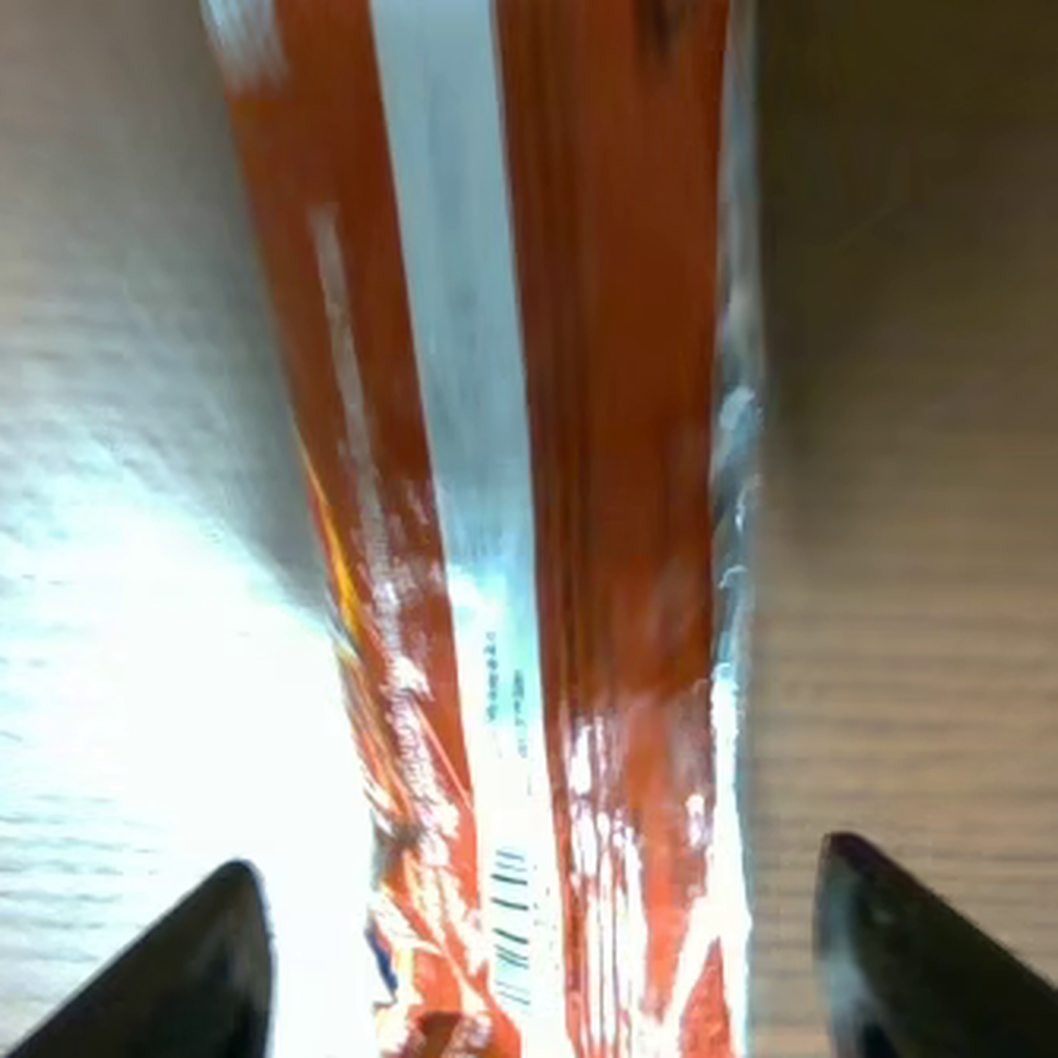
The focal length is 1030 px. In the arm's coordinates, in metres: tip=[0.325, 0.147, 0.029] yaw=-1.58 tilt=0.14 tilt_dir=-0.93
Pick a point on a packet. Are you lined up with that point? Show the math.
Packet: pixel (497, 143)
Where the gripper would land: (508, 894)
Error right in the image ~ -0.001 m
Error up in the image ~ 0.069 m
Image right, in the arm's axes = (cos(yaw), sin(yaw)) = (cos(-1.58), sin(-1.58)) = (-0.009, -1.000)
Image up, in the arm's axes = (-sin(yaw), cos(yaw)) = (1.000, -0.009)
Move = error right * image right + error up * image up = -0.001 * (-0.009, -1.000) + 0.069 * (1.000, -0.009) = (0.069, 0.000) m
Goal = tip + move = (0.325, 0.147) + (0.069, 0.000) = (0.394, 0.147) m
Length of the move = sqrt(0.069**2 + 0.000**2) = 0.069 m
Lined up (within 0.02 m)? 0.069 >= 0.02, so no
